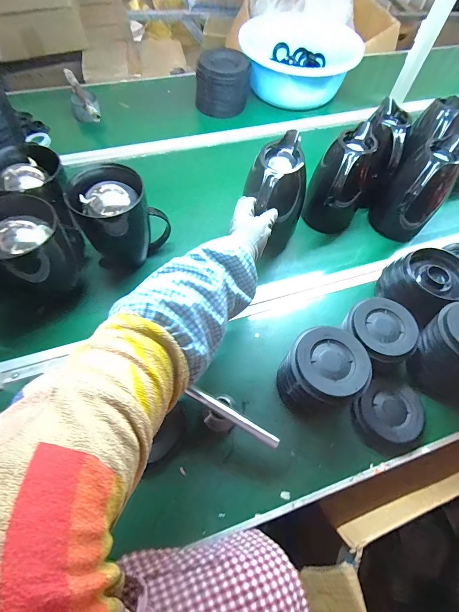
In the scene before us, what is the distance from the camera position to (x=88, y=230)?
1.952 ft

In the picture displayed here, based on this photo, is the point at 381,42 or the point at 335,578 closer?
the point at 335,578

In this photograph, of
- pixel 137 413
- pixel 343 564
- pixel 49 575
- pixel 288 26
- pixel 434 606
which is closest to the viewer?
pixel 49 575

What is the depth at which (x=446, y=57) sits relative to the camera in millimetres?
1267

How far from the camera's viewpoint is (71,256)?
1.930 ft

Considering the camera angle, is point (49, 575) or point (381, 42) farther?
point (381, 42)

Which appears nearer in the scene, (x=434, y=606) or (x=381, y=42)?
(x=434, y=606)

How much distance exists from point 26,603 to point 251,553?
1.161 feet

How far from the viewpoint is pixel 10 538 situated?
14.2 cm

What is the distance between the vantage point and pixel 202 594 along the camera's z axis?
0.361 meters

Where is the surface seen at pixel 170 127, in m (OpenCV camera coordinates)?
(-0.197, -0.600, 1.020)

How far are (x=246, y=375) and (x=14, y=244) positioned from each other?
0.445 metres

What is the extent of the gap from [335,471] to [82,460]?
1.462 ft

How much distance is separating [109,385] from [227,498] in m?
0.350

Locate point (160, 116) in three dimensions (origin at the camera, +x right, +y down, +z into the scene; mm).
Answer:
(-225, -621, 995)

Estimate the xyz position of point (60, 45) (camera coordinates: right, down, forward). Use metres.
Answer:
(-0.669, -1.027, 1.197)

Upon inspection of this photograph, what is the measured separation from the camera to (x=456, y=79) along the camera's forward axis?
1326 millimetres

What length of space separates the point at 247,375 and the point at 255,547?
25.1 cm

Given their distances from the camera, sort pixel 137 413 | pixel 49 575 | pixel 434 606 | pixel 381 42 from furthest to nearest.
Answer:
pixel 381 42
pixel 434 606
pixel 137 413
pixel 49 575

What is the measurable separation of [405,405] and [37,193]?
2.387 feet

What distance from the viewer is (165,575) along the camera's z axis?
38.0 cm

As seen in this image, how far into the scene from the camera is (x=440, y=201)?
647mm

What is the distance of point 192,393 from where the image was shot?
0.473 meters
